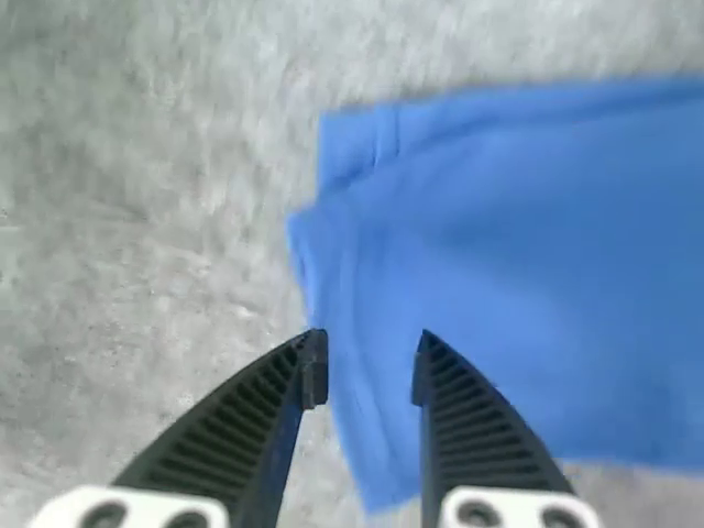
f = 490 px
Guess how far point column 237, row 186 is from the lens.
18.2 cm
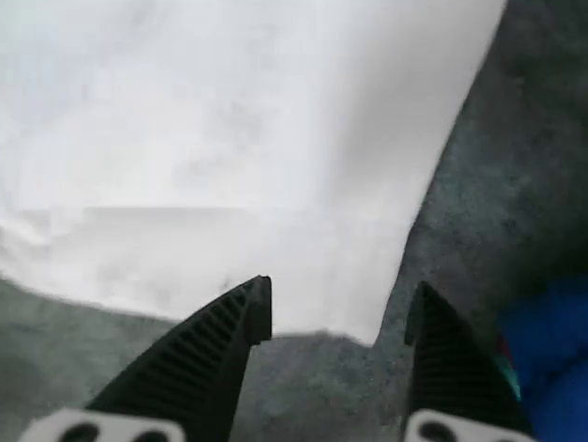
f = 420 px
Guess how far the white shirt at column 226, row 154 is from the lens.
16.6 cm
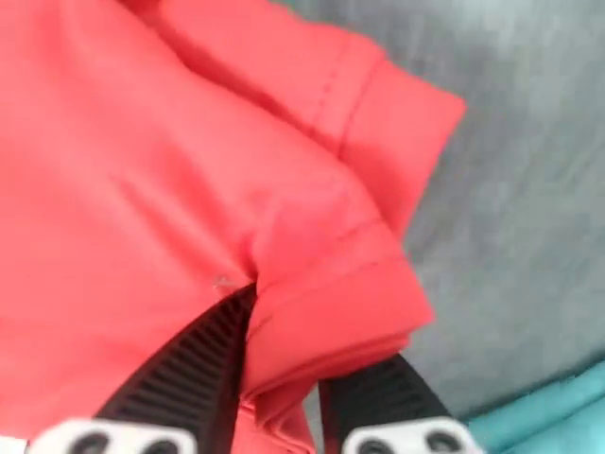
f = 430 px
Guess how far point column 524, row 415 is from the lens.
15.5 cm
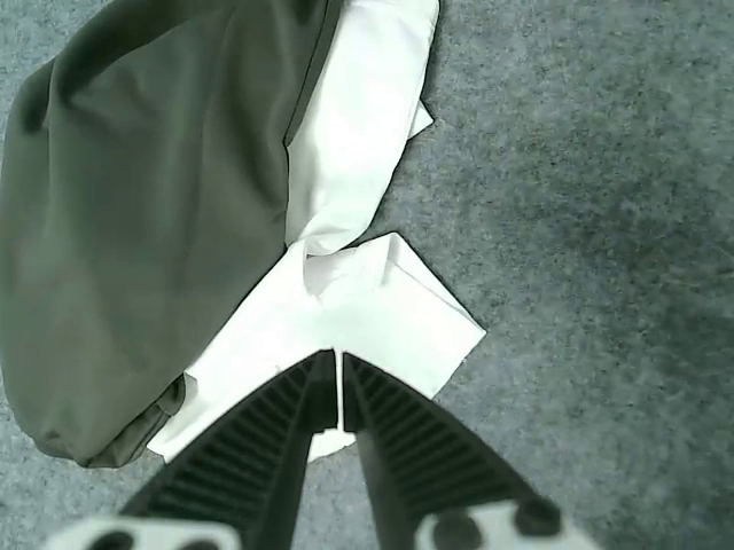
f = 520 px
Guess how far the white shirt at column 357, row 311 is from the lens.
25.2 cm
